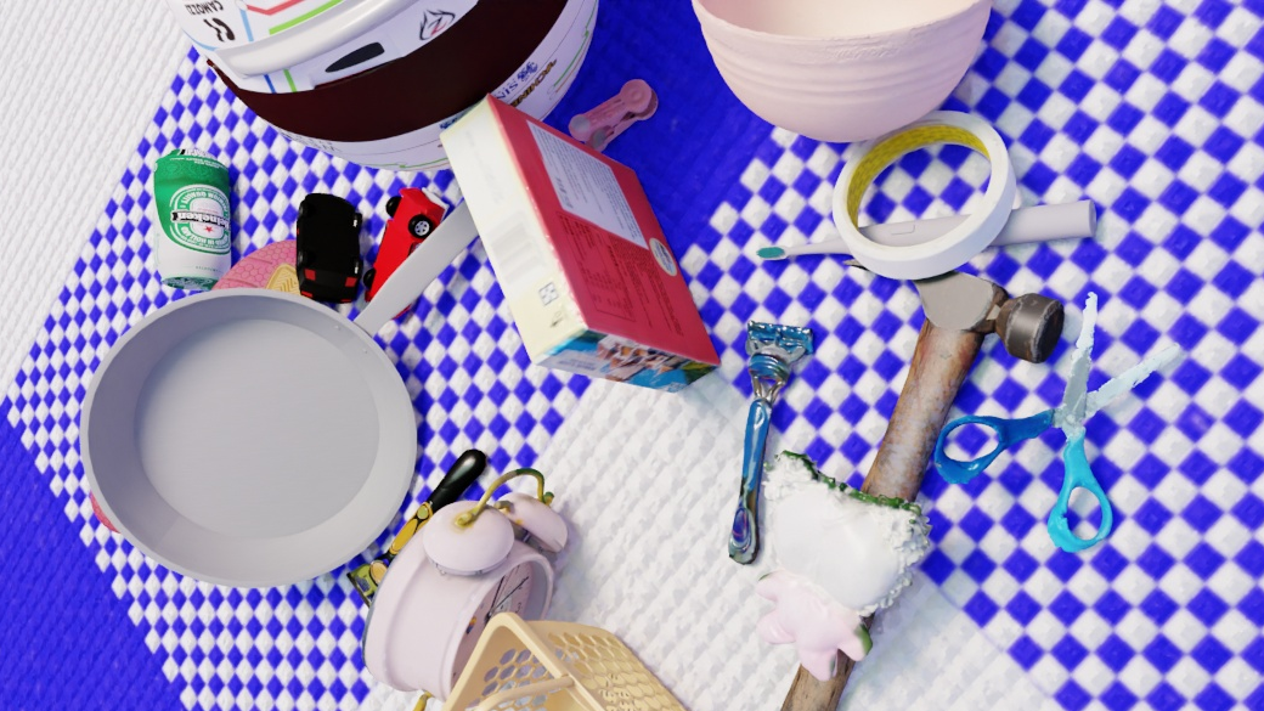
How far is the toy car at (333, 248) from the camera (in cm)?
78.5
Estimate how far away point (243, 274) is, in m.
0.772
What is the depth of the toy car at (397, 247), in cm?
76.9
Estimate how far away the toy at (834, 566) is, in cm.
57.0
